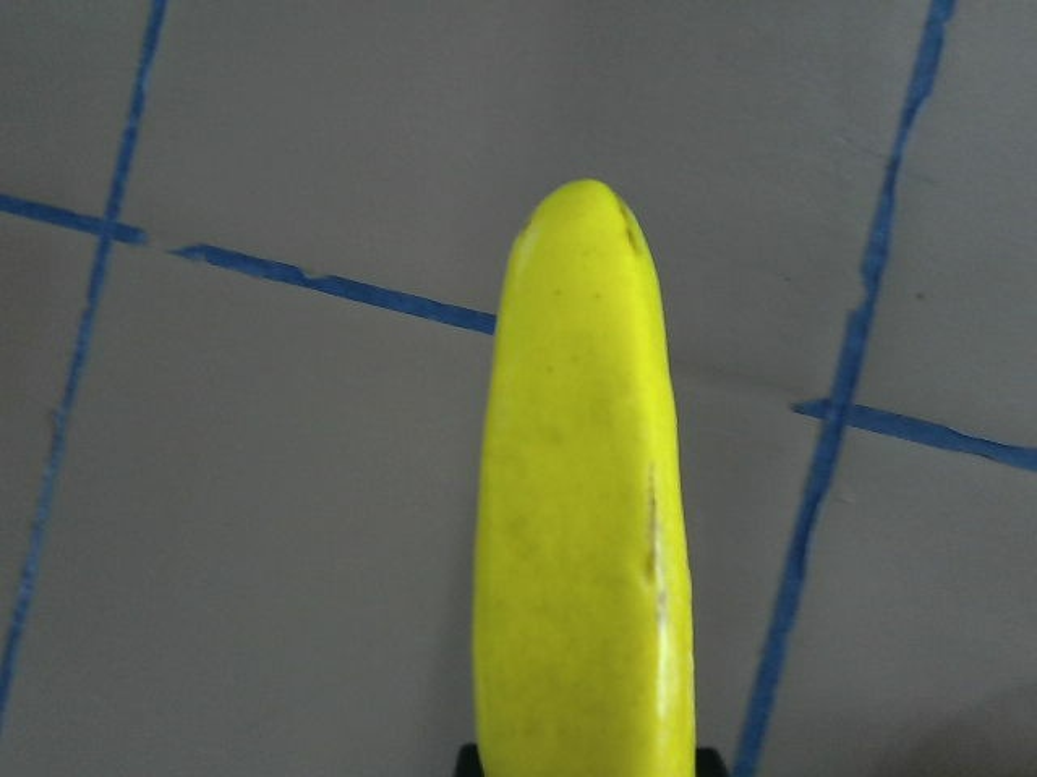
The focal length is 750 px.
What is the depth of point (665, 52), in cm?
35.6
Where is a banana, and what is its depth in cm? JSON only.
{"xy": [580, 619], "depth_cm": 11.1}
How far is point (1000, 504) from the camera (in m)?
0.316
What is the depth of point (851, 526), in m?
0.329
